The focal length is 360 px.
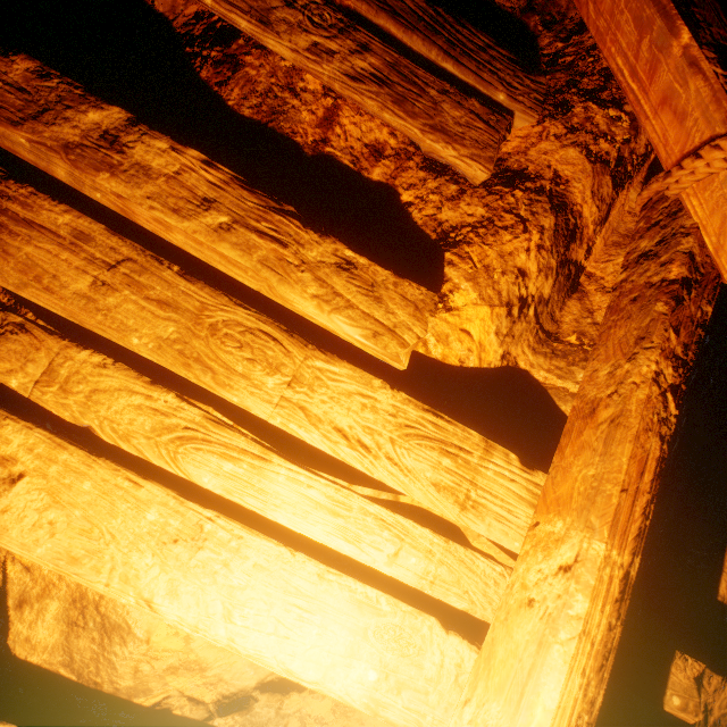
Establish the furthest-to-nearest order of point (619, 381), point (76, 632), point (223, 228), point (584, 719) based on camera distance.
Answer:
1. point (76, 632)
2. point (223, 228)
3. point (619, 381)
4. point (584, 719)

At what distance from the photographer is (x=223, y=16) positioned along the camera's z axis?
1126 mm

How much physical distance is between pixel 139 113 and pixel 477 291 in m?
1.28

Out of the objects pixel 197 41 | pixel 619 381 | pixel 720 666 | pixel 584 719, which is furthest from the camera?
pixel 720 666

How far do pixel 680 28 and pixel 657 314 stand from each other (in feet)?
2.21

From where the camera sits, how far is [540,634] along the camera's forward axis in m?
0.74

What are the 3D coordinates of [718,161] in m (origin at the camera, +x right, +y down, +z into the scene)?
(0.83, -0.47, 0.85)

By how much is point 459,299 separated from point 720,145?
2.22 ft

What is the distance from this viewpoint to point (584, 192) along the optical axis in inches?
47.2

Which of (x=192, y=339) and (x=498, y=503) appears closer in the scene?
(x=192, y=339)

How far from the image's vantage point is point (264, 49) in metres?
1.21

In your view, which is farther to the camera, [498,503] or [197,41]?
[197,41]

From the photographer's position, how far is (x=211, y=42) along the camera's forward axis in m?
1.24

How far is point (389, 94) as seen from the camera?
1.16 m

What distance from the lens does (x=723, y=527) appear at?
1.40 m

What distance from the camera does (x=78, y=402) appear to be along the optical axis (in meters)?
0.85

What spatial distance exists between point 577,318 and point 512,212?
48 centimetres

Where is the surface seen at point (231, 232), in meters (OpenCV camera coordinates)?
(-0.35, -0.35, 0.97)

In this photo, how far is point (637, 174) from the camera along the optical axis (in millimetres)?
1279

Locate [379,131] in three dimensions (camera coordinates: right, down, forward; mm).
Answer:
(60, -846, 1324)

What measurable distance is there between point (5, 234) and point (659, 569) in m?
2.34

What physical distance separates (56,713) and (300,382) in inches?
51.7

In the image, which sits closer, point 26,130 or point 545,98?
point 26,130
